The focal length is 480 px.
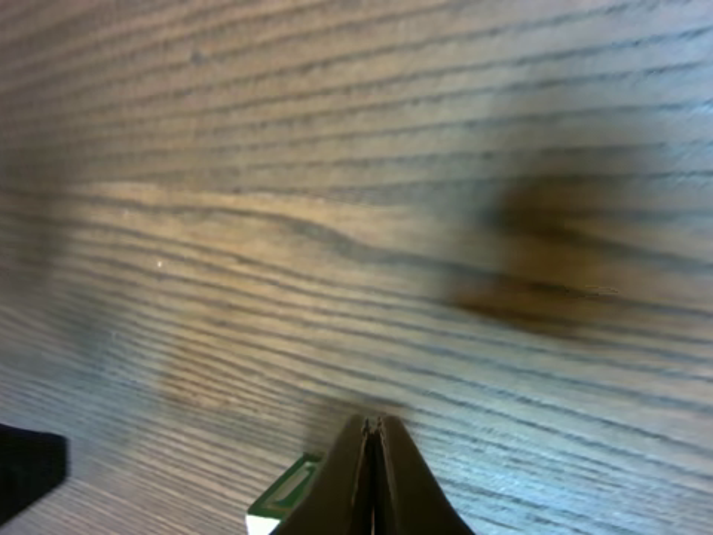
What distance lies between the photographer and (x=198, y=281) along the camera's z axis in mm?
157

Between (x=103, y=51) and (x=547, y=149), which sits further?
(x=103, y=51)

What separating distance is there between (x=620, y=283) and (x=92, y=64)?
17.2 centimetres

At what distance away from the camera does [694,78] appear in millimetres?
94

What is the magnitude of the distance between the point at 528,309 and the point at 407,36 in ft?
0.24

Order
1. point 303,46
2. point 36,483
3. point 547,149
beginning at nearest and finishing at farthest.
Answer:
point 547,149 → point 303,46 → point 36,483

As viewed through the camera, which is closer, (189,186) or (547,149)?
(547,149)

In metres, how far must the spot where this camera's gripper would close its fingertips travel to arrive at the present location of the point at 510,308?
0.05

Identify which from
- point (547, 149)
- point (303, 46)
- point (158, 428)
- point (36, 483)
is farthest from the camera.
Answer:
point (158, 428)

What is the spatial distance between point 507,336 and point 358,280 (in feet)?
0.14

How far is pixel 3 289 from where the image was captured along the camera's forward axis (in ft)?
0.66

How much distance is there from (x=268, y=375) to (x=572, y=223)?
0.10m

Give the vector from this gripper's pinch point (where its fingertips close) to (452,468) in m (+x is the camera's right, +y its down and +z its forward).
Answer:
(0.024, 0.020, 0.035)

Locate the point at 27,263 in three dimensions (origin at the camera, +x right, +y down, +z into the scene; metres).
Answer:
(-0.130, -0.002, 0.193)

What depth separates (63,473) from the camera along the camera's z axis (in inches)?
6.14

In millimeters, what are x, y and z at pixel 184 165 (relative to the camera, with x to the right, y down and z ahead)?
(-54, -32, 152)

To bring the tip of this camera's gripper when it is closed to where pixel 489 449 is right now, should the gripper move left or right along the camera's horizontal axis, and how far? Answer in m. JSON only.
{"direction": "right", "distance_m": 0.032}

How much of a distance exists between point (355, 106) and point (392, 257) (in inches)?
1.60

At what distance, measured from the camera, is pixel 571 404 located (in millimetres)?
114

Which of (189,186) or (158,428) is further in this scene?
(158,428)

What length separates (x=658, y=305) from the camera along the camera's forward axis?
103 mm

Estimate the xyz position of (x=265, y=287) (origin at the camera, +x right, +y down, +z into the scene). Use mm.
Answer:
(-27, 6, 146)

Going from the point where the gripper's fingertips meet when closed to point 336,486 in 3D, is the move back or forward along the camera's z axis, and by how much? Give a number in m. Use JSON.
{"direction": "back", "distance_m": 0.030}

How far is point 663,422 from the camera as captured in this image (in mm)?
106

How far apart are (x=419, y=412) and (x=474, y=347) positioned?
25 mm

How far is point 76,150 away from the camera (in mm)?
171

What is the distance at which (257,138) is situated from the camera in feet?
0.46
